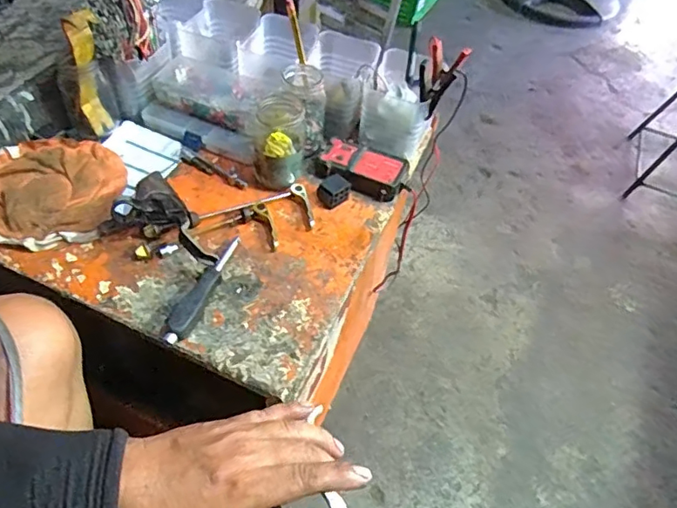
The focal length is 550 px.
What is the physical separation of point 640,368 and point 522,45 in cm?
116.5

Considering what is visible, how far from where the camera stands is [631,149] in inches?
61.64

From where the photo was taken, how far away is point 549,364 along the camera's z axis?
1.108 meters

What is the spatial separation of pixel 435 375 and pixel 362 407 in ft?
0.525

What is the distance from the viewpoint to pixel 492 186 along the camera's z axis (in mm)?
1410

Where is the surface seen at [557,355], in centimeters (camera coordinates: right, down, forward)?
(42.5, 19.8, 112.1)

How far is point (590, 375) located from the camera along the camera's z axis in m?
1.106

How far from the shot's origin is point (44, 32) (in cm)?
71.3

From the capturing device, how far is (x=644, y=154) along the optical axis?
5.054 feet

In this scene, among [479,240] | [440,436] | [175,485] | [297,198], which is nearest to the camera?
[175,485]

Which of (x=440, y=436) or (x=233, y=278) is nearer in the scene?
(x=233, y=278)

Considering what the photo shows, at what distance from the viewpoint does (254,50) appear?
2.467 ft

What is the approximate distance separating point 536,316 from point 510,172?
1.418ft

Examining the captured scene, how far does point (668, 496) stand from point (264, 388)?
0.836 meters

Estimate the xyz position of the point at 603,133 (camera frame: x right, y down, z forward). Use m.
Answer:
(0.738, -0.339, 1.609)

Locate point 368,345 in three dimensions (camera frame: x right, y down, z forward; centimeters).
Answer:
(5.5, 17.9, 108.4)

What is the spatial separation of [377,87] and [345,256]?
232 millimetres

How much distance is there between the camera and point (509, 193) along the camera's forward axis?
1.393m

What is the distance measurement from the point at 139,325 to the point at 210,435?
0.612 feet

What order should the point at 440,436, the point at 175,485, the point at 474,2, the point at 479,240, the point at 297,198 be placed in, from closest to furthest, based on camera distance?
1. the point at 175,485
2. the point at 297,198
3. the point at 440,436
4. the point at 479,240
5. the point at 474,2

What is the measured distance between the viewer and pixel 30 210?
599 mm

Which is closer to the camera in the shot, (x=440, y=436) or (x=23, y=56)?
(x=23, y=56)

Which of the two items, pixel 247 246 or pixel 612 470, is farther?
pixel 612 470
